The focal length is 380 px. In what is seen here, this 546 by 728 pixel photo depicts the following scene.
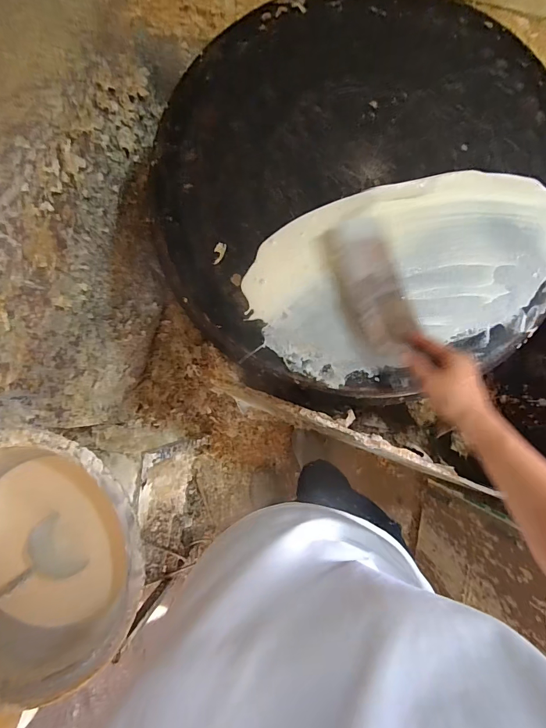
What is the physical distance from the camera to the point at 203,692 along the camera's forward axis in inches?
7.65

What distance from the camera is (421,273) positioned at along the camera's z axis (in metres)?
0.536

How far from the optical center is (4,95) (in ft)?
1.744

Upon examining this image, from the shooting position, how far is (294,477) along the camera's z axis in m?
1.228

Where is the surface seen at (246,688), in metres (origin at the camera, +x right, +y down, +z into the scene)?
(-0.013, 0.171, 0.195)

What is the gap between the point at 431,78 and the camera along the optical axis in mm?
563

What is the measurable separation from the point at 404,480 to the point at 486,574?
0.445m

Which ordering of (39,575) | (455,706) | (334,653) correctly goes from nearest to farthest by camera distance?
(455,706) < (334,653) < (39,575)

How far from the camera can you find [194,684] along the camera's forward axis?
199 millimetres

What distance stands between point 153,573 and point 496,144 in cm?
115.9

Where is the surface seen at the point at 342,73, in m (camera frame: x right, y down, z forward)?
(0.102, -0.420, 0.569)

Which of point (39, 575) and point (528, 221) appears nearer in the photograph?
point (528, 221)

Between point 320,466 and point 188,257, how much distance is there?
2.600 feet

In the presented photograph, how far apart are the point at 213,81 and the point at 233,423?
0.889 meters

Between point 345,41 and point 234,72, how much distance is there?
0.168m

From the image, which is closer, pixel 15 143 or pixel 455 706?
pixel 455 706

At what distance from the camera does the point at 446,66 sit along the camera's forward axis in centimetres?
56.7

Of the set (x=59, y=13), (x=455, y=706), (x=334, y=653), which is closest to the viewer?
(x=455, y=706)

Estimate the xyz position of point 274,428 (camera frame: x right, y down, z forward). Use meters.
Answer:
(0.006, 0.214, 1.240)

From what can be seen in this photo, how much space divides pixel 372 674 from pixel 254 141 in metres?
0.617

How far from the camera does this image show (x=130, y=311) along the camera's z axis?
3.386 feet

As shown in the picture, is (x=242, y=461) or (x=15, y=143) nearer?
(x=15, y=143)

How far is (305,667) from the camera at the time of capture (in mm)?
200
